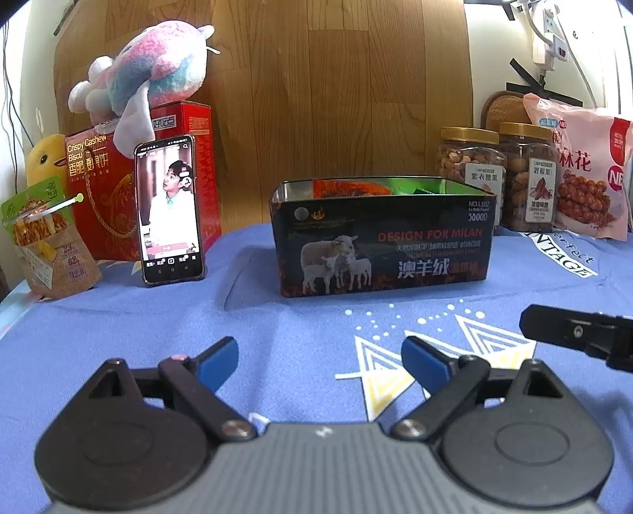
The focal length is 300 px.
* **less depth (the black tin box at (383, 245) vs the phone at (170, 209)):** The black tin box.
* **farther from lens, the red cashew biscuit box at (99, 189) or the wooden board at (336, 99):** The wooden board.
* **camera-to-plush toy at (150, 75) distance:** 9.0 in.
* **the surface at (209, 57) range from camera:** 13.2 in.
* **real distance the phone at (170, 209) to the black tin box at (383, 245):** 8.8 in.
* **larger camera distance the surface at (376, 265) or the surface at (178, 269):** The surface at (178, 269).
